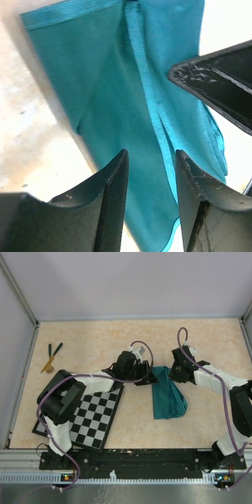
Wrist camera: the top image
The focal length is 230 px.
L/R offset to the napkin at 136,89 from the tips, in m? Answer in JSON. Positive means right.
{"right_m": -0.014}
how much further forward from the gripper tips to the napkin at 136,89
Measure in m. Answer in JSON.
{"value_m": 0.073}
